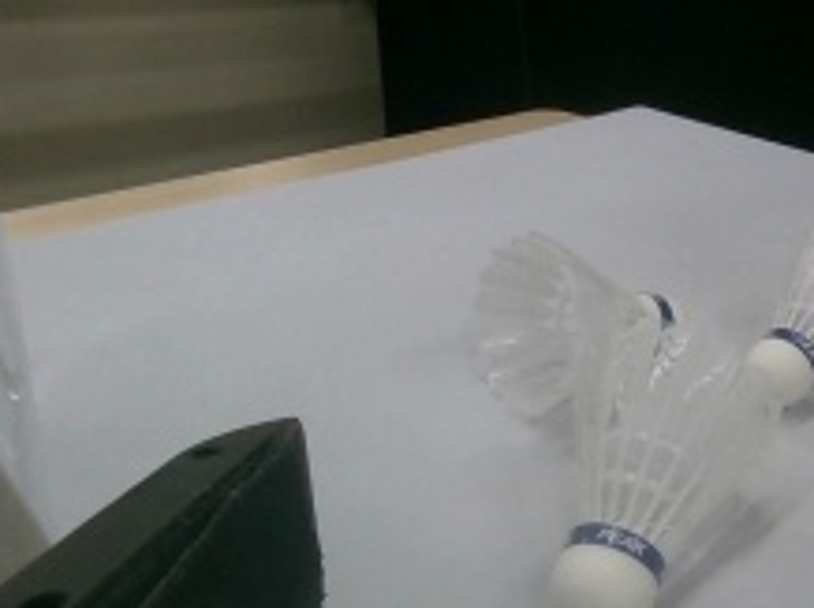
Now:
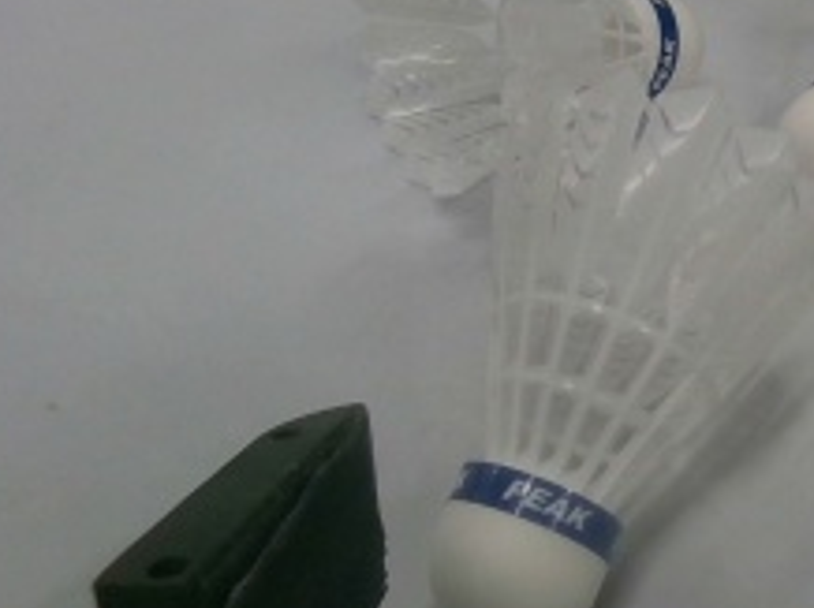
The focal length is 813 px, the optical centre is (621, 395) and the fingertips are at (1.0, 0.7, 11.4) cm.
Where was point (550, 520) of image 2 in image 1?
[625, 548]
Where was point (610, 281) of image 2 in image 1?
[648, 421]
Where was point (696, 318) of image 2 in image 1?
[697, 441]
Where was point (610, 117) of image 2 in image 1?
[640, 341]
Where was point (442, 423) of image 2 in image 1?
[545, 537]
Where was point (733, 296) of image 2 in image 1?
[719, 430]
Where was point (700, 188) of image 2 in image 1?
[695, 373]
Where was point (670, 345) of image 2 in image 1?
[683, 454]
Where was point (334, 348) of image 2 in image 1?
[470, 501]
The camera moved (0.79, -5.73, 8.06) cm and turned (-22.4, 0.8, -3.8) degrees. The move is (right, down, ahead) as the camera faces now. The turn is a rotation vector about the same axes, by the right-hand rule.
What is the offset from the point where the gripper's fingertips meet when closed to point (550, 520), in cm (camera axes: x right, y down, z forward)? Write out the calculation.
Match in image 1: (625, 548)
Lens distortion: small
With the camera's turn undone = (625, 548) rotated by (22.4, -0.8, 3.8) degrees = (614, 226)
Shift in y = 226 - 520 = -294 px
Pixels from centre = 226 - 395 = -169 px
Depth = (focal length × move down - pixels from centre × move ahead) / shift = (813 × (-5.73) - (-169) × 8.06) / (-294) = (-4658.49 - (-1362.14)) / (-294) = -3296.35 / (-294) = 11.2 cm
Right of the camera = (x - centre x) × depth / focal length = (550 - 621) × 11.2 / 813 = -1.0 cm
Down from the camera = (y - centre y) × depth / focal length = (520 - 395) × 11.2 / 813 = 1.7 cm
Offset = (right, down, depth) - fingertips = (-1.0, 1.7, 11.2) - (1.0, 0.7, 11.4) = (-2.0, 1.0, -0.2) cm
Between the fingers? yes
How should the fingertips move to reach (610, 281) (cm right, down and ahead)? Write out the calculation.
Match in image 1: (648, 421)
Lens distortion: small
With the camera's turn undone = (648, 421) rotated by (22.4, -0.8, 3.8) degrees = (647, 92)
Shift in y = 92 - 281 = -189 px
Pixels from centre = 92 - 395 = -303 px
Depth = (focal length × move down - pixels from centre × move ahead) / shift = (813 × (-5.73) - (-303) × 8.06) / (-189) = (-4658.49 - (-2442.18)) / (-189) = -2216.31 / (-189) = 11.7 cm
Right of the camera = (x - centre x) × depth / focal length = (610 - 621) × 11.7 / 813 = -0.2 cm
Down from the camera = (y - centre y) × depth / focal length = (281 - 395) × 11.7 / 813 = -1.6 cm
Offset = (right, down, depth) - fingertips = (-0.2, -1.6, 11.7) - (1.0, 0.7, 11.4) = (-1.2, -2.3, 0.3) cm
Between the fingers? no
